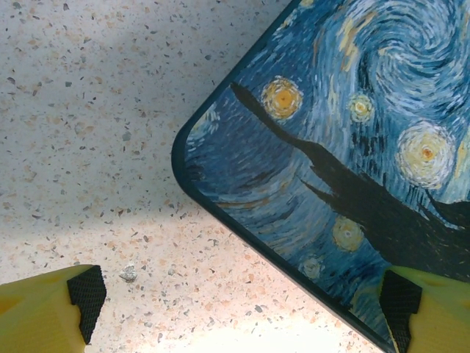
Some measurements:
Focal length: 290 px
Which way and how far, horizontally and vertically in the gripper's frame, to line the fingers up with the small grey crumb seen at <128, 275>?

2.2 inches left; 1.5 inches down

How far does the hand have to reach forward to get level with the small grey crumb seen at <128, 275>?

1.5 inches

